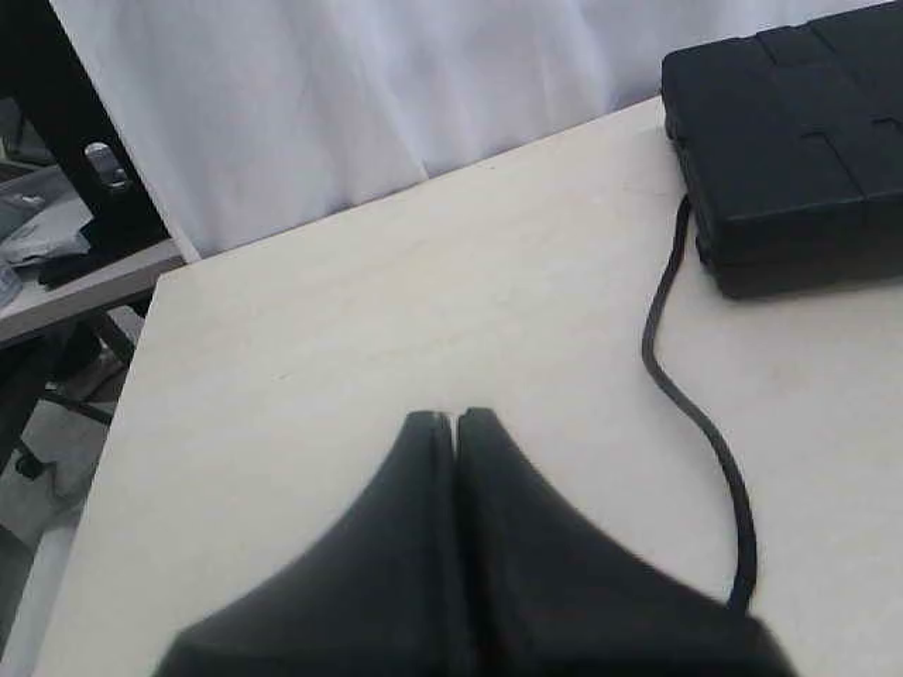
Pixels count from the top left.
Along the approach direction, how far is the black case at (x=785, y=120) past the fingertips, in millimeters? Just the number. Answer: 349
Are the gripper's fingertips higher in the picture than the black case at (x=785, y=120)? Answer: no
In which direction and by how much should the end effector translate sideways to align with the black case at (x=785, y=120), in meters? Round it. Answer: right: 0.21
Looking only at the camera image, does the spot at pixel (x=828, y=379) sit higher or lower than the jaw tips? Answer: higher
